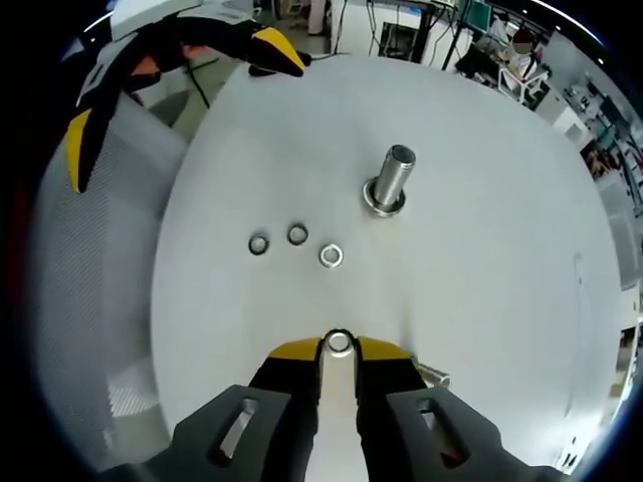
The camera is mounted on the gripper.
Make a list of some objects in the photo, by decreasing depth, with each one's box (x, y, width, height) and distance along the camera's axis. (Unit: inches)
1. silver metal bolt: [363, 145, 53, 72], 6.0 in
2. silver metal bolt: [415, 360, 36, 29], 3.8 in

